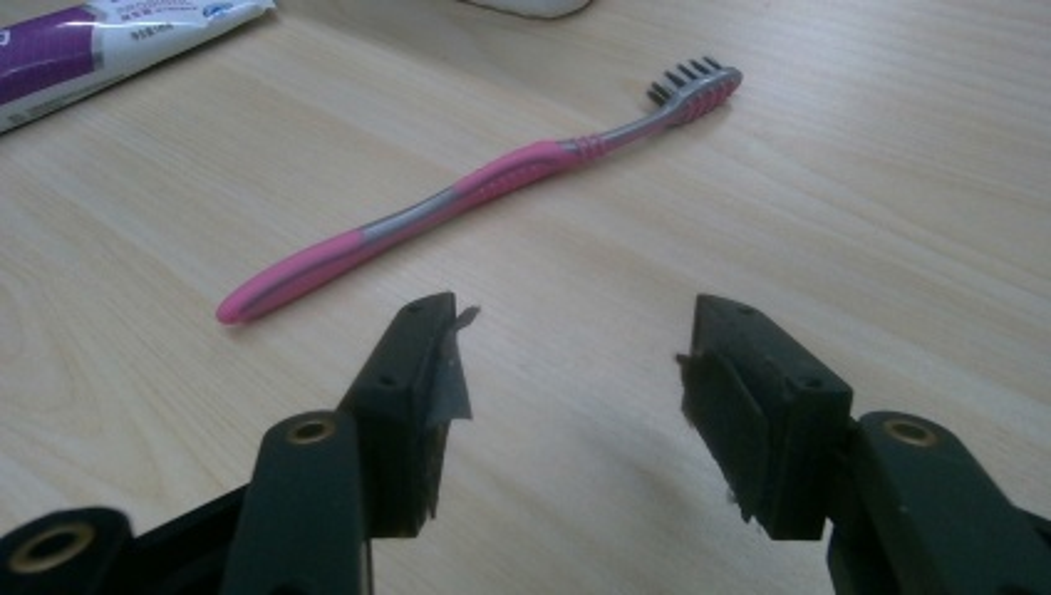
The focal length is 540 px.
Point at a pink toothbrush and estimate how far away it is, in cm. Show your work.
Position in the image: (484, 192)
Endpoints: (222, 321), (733, 69)
Size in the image = sqrt((733 - 222)^2 + (321 - 69)^2) = 570 px
Actual size ≈ 18.5 cm
Depth = focal length * actual size / size in the image = 540 * 18.5 / 570 = 17.5 cm
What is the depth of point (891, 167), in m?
0.171
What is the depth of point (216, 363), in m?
0.161
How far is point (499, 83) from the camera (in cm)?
20.7
